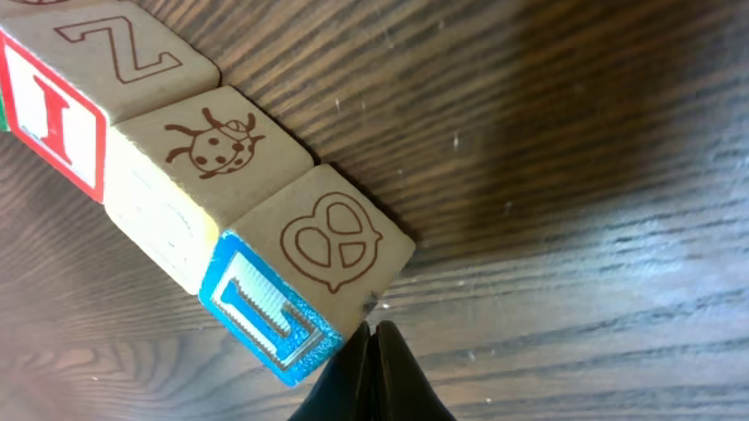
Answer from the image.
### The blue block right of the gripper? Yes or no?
no

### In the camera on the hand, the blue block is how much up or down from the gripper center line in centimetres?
up 1.7

